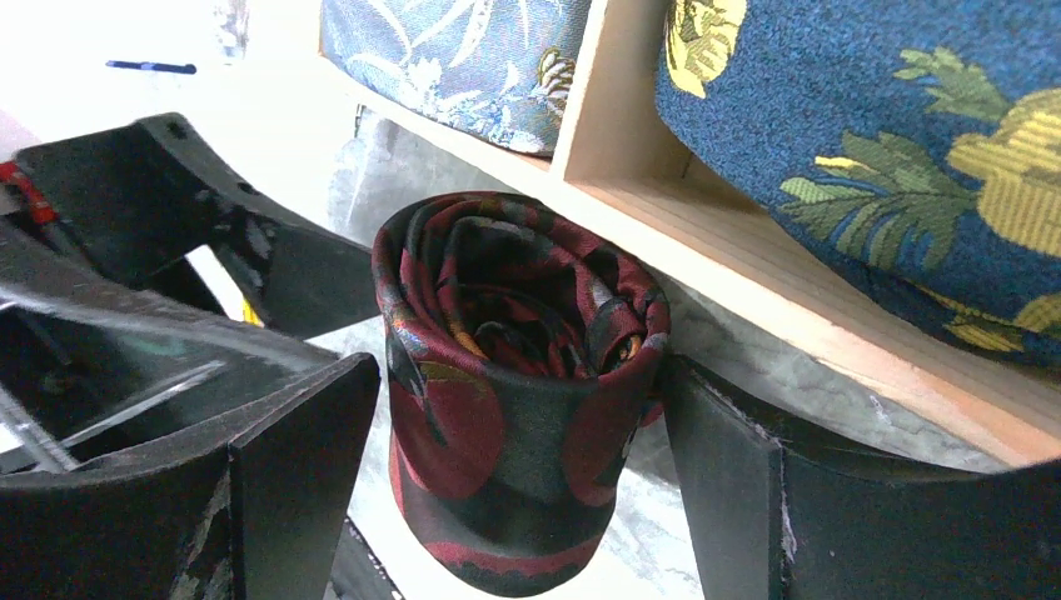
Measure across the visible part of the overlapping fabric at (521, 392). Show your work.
Physical size ≈ 5.9 cm
Edge pixels: (392, 403), (652, 381)
Size in pixels = √((652 − 392)² + (403 − 381)²) = 261 px
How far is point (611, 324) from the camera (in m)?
0.14
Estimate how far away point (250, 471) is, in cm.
8.5
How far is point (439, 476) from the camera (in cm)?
12.4
